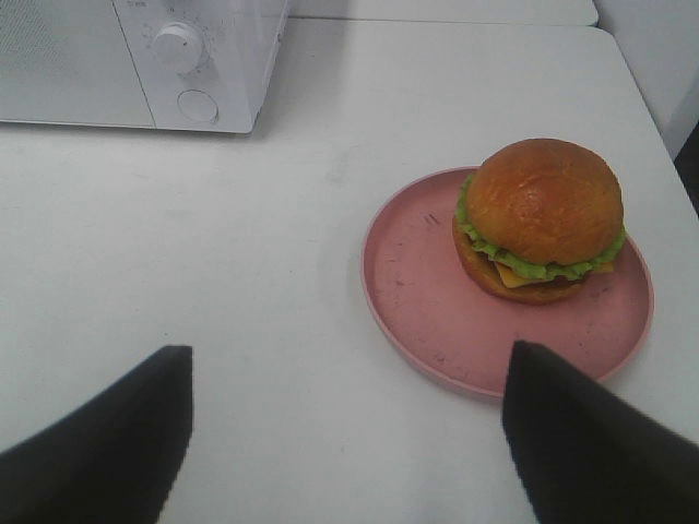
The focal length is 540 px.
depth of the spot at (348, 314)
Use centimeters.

About 41.0 centimeters.

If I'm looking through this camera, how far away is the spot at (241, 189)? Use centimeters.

About 49.5 centimeters.

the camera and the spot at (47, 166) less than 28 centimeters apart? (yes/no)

No.

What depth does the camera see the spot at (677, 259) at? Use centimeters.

About 44.4 centimeters.

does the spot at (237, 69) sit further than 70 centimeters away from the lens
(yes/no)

No.

